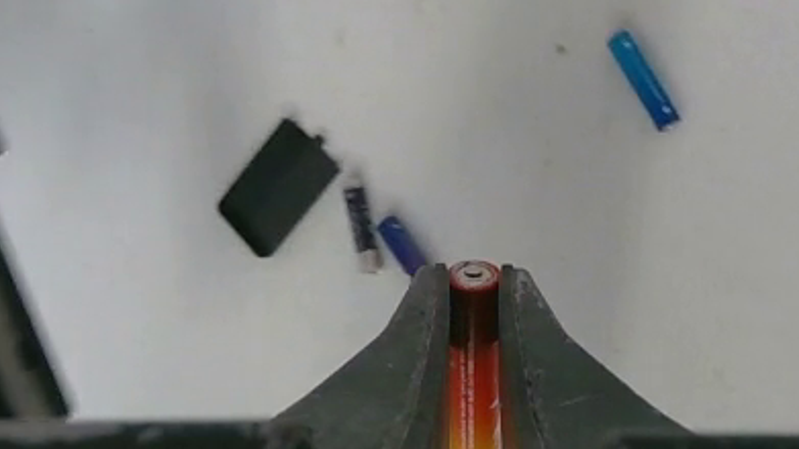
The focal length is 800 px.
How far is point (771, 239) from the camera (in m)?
0.302
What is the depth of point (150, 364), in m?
0.392
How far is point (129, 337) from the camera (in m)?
0.398
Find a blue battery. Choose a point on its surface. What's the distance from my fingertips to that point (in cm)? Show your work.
Where the fingertips would meet: pixel (476, 287), depth ~ 14.9 cm
Blue battery: pixel (626, 50), depth ~ 31.9 cm
Ahead = object depth - fingertip depth = 31.9 - 14.9 = 17.0 cm
Right of the fingertips ~ 5.8 cm
Down from the fingertips ~ -7.6 cm
Total distance = sqrt(ahead**2 + right**2 + down**2) = sqrt(17.0**2 + 5.8**2 + (-7.6)**2) = 19.5 cm
